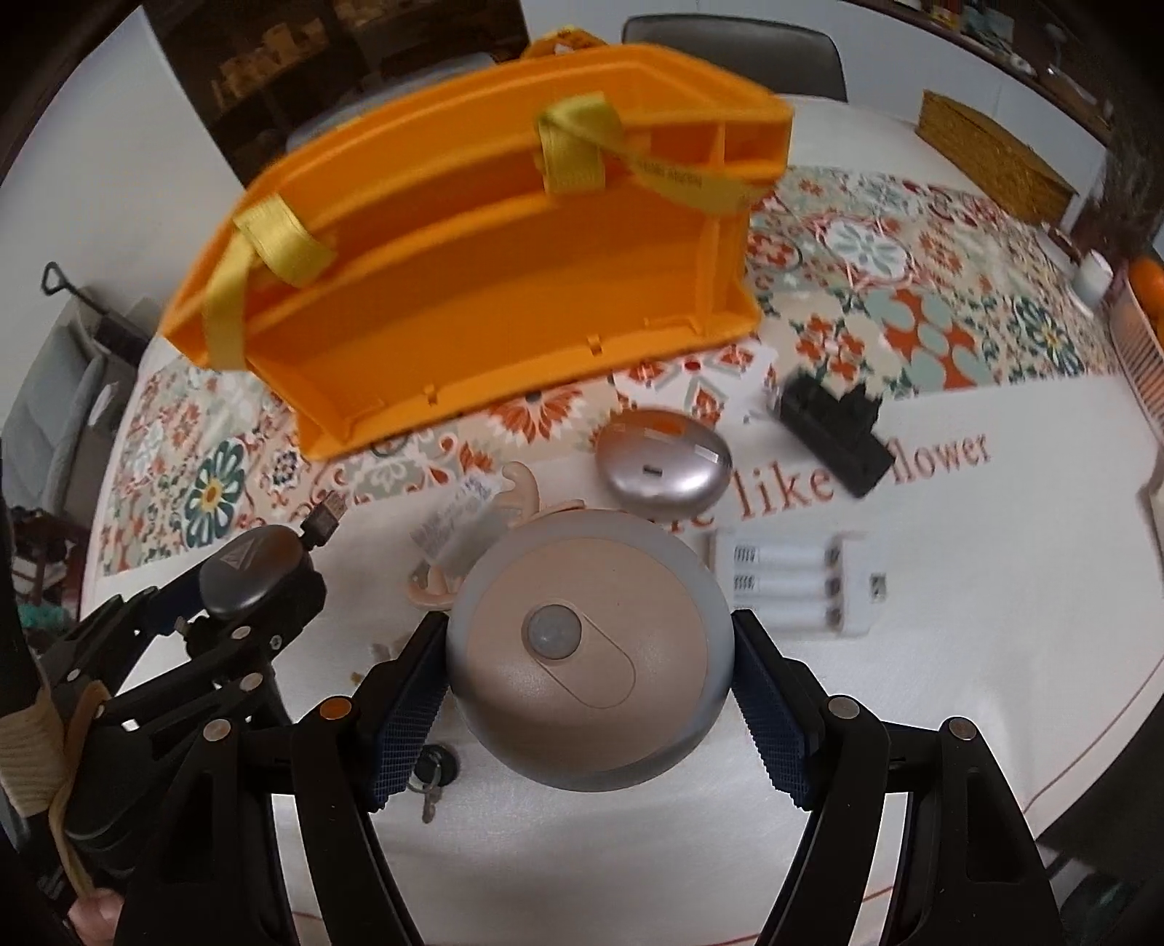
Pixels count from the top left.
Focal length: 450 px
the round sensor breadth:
12 mm.
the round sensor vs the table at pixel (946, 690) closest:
The round sensor.
